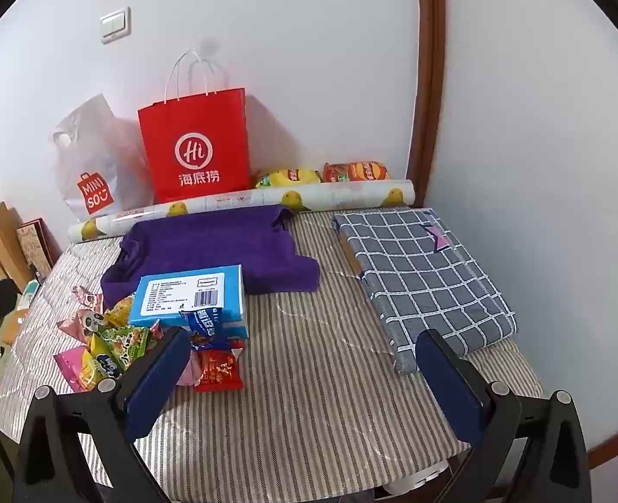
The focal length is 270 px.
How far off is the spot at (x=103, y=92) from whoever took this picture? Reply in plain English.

The spot at (x=103, y=92) has a depth from the camera of 17.1 in.

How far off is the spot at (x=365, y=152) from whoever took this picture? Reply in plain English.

The spot at (x=365, y=152) has a depth from the camera of 27.7 in.

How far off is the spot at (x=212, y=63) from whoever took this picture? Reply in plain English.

The spot at (x=212, y=63) has a depth from the camera of 19.0 in.

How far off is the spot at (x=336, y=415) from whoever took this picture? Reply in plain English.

The spot at (x=336, y=415) has a depth from the camera of 10.0 in.

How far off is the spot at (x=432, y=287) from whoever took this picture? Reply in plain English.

The spot at (x=432, y=287) has a depth from the camera of 15.1 in.

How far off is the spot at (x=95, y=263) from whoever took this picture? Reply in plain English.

The spot at (x=95, y=263) has a depth from the camera of 17.5 in.

